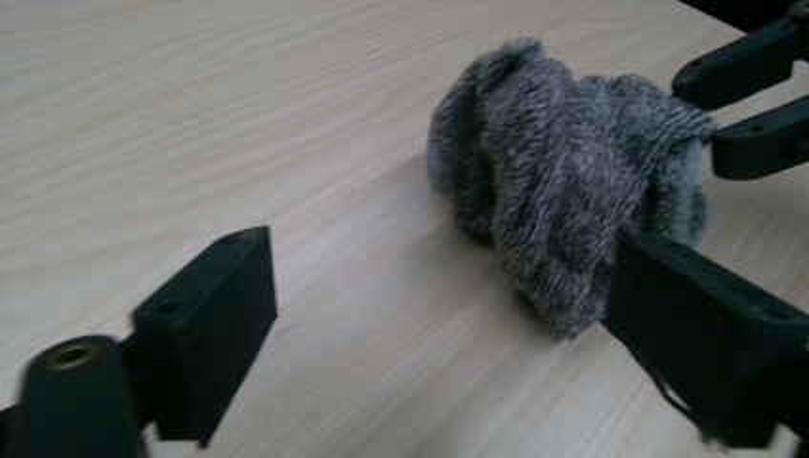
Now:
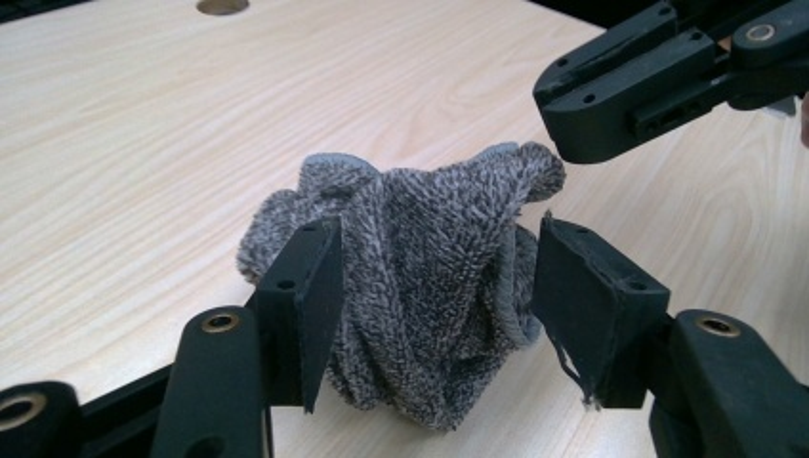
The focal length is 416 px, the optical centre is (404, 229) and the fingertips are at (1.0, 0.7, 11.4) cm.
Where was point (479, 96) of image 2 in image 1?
[568, 43]
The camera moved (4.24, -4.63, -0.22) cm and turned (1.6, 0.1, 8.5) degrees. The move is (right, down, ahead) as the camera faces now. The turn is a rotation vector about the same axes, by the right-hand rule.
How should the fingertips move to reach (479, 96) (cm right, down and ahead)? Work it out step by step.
Match in image 1: (568, 43)
Lens distortion: small
With the camera's turn undone = (568, 43) rotated by (-1.6, -0.1, -8.5) degrees = (537, 35)
Shift in y = 35 - 96 = -61 px
Pixels from centre = 35 - 229 = -194 px
Depth = (focal length * move down - pixels from centre * move ahead) / shift = (416 * (-4.63) - (-194) * (-0.22)) / (-61) = (-1926.08 - 42.68) / (-61) = -1968.76 / (-61) = 32.3 cm
Right of the camera = (x - centre x) * depth / focal length = (479 - 404) * 32.3 / 416 = 5.8 cm
Down from the camera = (y - centre y) * depth / focal length = (96 - 229) * 32.3 / 416 = -10.3 cm
Offset = (right, down, depth) - fingertips = (5.8, -10.3, 32.3) - (1.0, 0.7, 11.4) = (4.8, -11.0, 20.9) cm
Would the fingertips close on that exact spot? no
